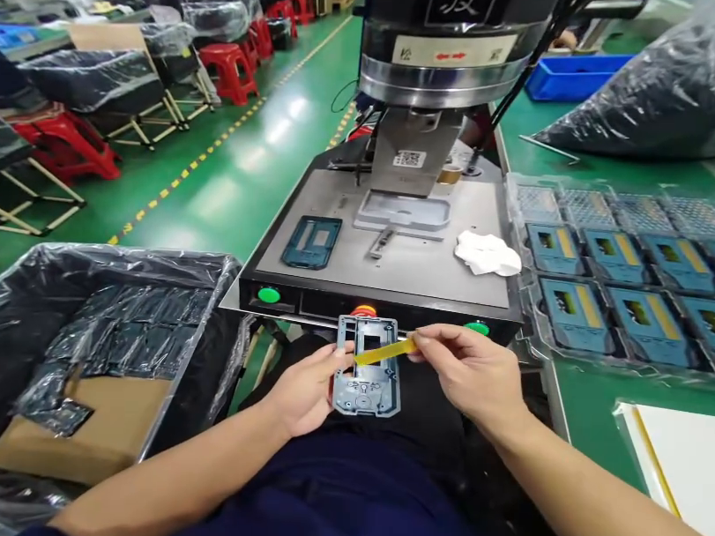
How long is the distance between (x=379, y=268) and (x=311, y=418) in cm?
27.2

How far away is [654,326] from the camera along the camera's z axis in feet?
1.386

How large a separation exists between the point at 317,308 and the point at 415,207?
0.289 metres

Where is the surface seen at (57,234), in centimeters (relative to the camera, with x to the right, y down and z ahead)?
(-180.7, -27.4, 142.0)

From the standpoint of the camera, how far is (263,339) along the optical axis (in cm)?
100.0

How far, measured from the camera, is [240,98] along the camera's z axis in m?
2.546

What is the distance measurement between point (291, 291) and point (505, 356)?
0.287 m

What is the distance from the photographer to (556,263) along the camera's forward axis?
482 mm

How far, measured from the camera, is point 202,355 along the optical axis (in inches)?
17.90

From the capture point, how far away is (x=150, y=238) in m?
1.693

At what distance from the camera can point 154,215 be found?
5.495ft

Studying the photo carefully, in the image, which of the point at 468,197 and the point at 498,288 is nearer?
the point at 498,288

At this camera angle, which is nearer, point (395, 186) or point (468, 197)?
point (395, 186)

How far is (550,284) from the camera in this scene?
0.451 meters

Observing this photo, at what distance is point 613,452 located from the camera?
0.340 m

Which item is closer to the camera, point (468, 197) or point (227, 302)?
point (227, 302)

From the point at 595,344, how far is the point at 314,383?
35.7cm

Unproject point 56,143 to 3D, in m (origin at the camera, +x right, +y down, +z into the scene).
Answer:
(-2.107, -1.161, 1.688)

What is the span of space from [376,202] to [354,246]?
131 mm

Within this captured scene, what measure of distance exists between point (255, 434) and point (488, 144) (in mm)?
1115

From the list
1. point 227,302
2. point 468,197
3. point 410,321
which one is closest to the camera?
point 410,321

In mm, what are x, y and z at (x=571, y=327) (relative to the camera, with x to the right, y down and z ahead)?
(274, 105, 404)

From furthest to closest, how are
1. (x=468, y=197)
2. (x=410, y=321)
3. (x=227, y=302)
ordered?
(x=468, y=197), (x=227, y=302), (x=410, y=321)
